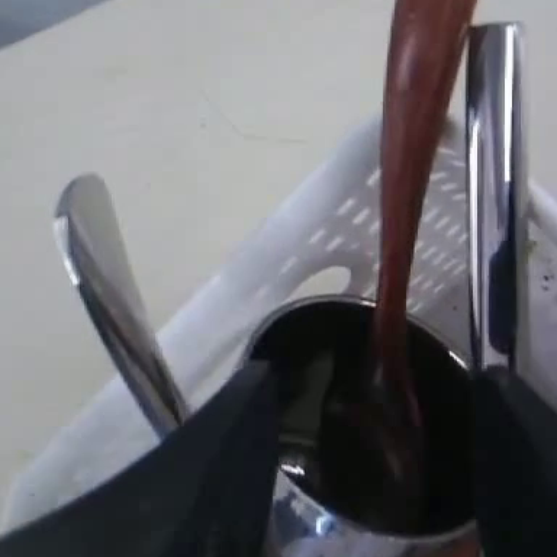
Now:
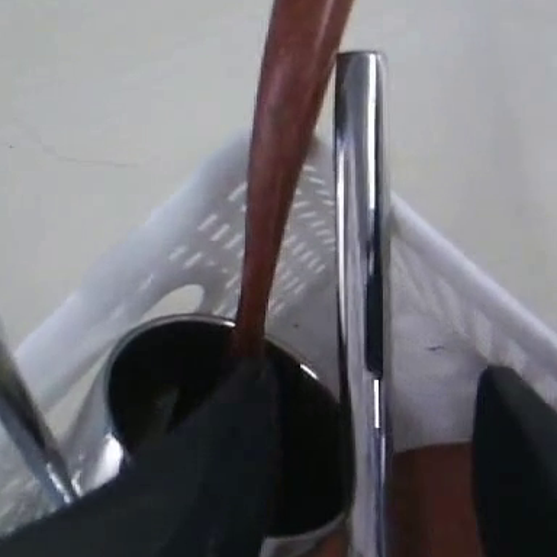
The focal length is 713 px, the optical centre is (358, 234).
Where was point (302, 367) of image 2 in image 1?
[450, 354]
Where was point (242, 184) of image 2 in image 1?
[378, 168]
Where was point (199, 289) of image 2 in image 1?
[345, 271]
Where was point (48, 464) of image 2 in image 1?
hidden
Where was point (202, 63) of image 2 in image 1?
[373, 34]
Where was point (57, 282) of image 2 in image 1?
[236, 251]
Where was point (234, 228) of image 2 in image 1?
[374, 212]
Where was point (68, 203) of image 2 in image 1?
[248, 177]
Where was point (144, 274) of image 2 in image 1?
[284, 257]
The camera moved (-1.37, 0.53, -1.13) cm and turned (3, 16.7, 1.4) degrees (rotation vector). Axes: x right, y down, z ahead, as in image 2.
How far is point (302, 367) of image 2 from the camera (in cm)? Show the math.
Match in image 1: (450, 354)
Lens distortion: small
Without the rotation = (450, 354) rotated by (-3, -16.7, -1.4) degrees = (244, 394)
Disparity in x = 244 - 302 = -58 px
Pixels from centre = 244 - 358 = -114 px
Depth = (focal length * move right - pixels from centre * move ahead) / disparity = (713 * (-1.37) - (-114) * (-1.13)) / (-58) = (-976.81 - 128.82) / (-58) = -1105.63 / (-58) = 19.1 cm
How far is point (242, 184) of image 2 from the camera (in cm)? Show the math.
Match in image 1: (378, 168)
Lens distortion: small
Without the rotation = (378, 168) rotated by (-3, -16.7, -1.4) degrees = (165, 206)
Disparity in x = 165 - 242 = -77 px
Pixels from centre = 165 - 358 = -193 px
Depth = (focal length * move right - pixels from centre * move ahead) / disparity = (713 * (-1.37) - (-193) * (-1.13)) / (-77) = (-976.81 - 218.09) / (-77) = -1194.9 / (-77) = 15.5 cm
